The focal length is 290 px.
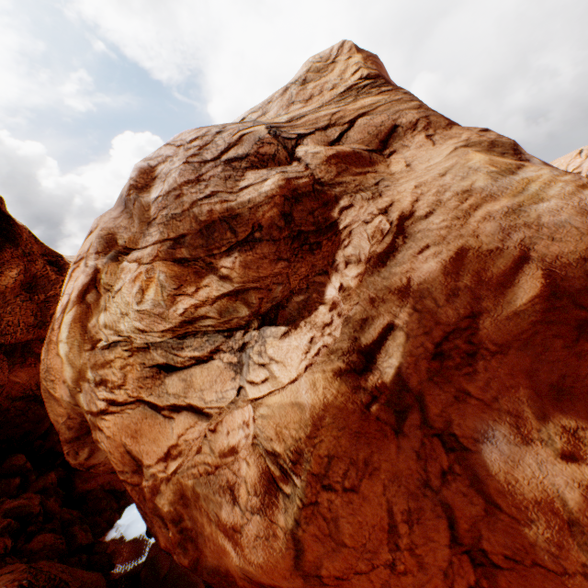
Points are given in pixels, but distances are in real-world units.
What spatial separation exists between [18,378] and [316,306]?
30470mm

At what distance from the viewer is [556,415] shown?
673 cm

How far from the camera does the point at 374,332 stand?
8.33m

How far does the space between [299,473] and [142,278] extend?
9.38 metres

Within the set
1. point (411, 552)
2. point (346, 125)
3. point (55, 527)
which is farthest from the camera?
point (55, 527)

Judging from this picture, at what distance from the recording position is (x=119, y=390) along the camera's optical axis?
1062 cm

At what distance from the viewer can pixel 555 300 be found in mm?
6719

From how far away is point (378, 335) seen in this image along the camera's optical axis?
8227 millimetres

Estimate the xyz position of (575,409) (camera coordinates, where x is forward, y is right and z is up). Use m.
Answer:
(6.65, 6.37, -2.61)

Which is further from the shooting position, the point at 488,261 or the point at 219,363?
the point at 219,363

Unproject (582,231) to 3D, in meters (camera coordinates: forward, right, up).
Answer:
(6.74, 6.62, 1.44)

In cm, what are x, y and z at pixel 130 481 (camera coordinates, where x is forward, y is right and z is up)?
(1018, -568, -651)

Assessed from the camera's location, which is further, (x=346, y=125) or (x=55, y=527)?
(x=55, y=527)

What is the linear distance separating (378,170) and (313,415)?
30.7 feet

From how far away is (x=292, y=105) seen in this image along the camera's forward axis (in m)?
16.8

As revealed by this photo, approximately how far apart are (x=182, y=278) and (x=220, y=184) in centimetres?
405

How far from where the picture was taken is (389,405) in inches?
296

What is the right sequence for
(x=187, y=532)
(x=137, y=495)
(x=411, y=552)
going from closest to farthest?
(x=411, y=552), (x=187, y=532), (x=137, y=495)

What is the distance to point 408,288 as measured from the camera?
805 centimetres

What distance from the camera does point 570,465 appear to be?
251 inches

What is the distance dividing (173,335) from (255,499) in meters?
6.01

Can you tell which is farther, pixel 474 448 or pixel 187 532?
pixel 187 532

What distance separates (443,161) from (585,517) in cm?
1012
